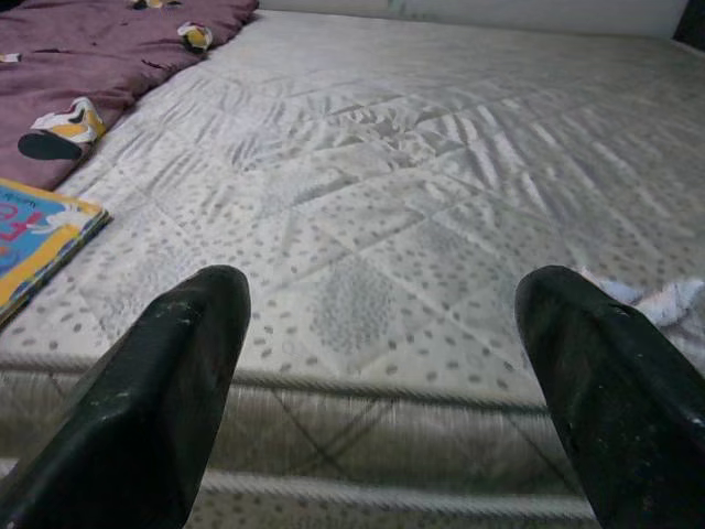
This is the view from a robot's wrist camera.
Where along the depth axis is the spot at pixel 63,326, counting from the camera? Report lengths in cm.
31.1
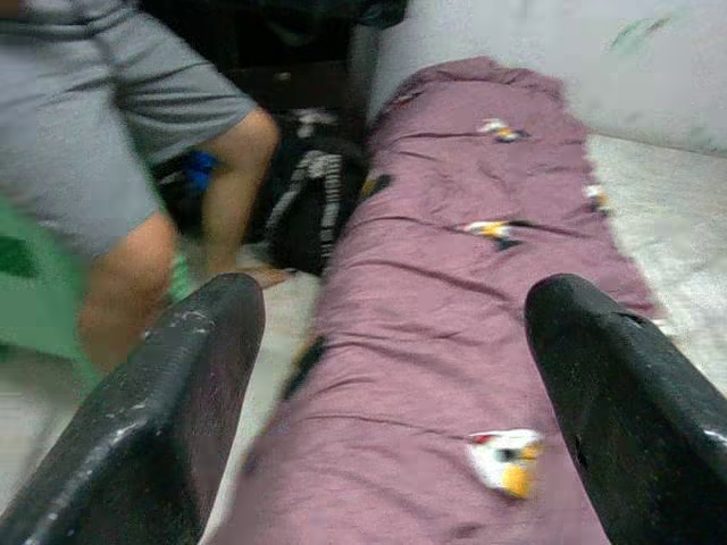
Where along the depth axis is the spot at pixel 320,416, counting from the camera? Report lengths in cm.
47.7
